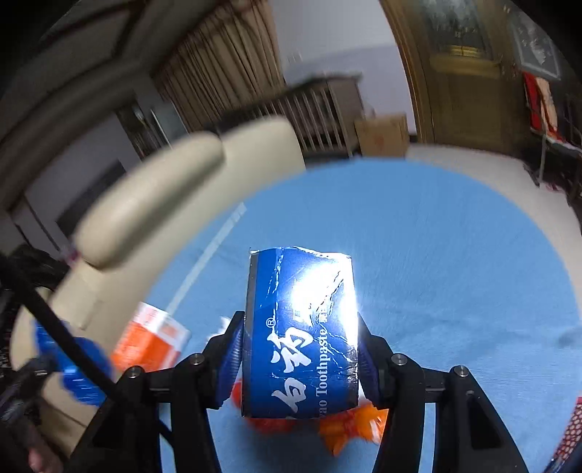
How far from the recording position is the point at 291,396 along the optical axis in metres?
0.089

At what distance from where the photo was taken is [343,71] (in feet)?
5.836

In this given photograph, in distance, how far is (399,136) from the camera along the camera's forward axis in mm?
1686

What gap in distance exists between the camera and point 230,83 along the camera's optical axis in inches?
95.33

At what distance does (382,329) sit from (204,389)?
0.227 meters

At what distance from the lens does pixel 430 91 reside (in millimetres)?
1476

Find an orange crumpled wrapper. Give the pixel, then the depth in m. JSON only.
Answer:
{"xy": [349, 425], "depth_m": 0.166}

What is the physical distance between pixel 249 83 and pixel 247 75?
0.422ft

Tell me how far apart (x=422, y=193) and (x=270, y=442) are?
19.53 inches

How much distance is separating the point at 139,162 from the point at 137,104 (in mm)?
1243

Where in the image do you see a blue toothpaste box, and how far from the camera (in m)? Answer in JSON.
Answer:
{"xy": [301, 328], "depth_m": 0.105}

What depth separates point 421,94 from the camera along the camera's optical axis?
1548 millimetres

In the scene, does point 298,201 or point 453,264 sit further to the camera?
point 298,201

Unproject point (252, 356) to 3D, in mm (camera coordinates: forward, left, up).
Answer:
(99, 20, -49)

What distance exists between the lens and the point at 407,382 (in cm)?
6.5

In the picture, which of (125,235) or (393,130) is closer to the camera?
(125,235)

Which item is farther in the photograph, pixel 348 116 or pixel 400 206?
pixel 348 116

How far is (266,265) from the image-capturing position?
0.121 meters

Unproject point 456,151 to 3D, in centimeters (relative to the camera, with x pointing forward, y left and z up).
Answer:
(165.3, -166.1, 106.0)
